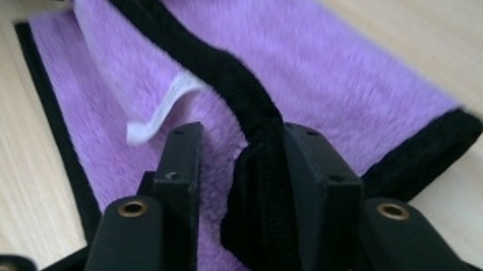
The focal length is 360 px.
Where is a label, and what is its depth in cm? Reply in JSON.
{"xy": [163, 117], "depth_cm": 13.5}
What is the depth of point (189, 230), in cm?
7.4
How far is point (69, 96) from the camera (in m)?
0.188
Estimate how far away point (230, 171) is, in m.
0.116
